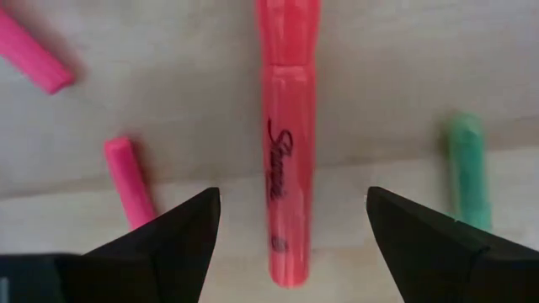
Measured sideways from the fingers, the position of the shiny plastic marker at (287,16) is 0.006 m to the left.
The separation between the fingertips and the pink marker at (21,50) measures 0.103 m.
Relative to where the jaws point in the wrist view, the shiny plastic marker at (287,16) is 0.065 m up.
